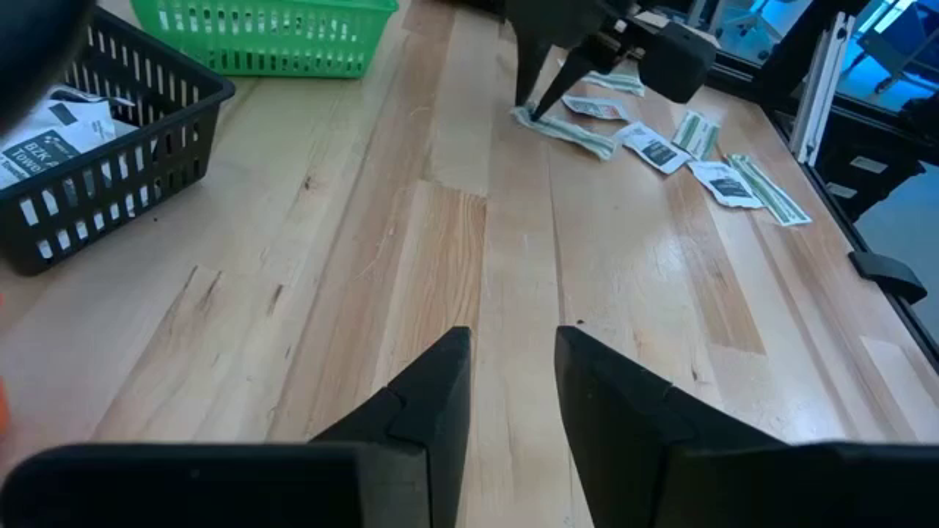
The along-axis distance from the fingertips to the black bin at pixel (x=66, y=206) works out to 7.4 centimetres.
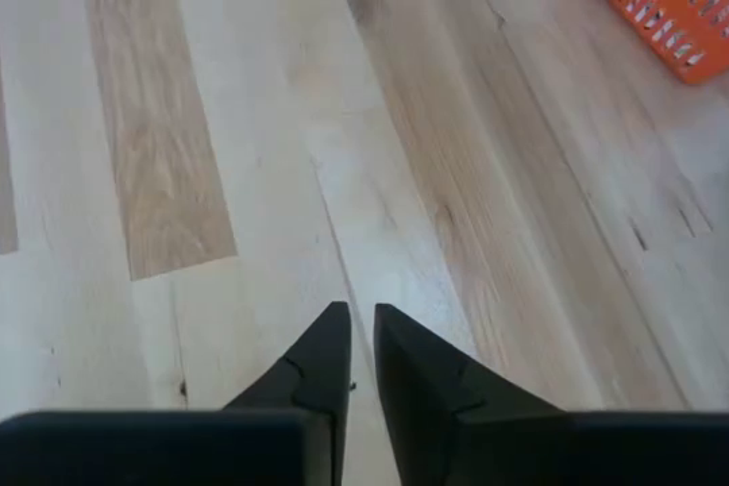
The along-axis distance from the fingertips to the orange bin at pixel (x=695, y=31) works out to 13.4 centimetres.
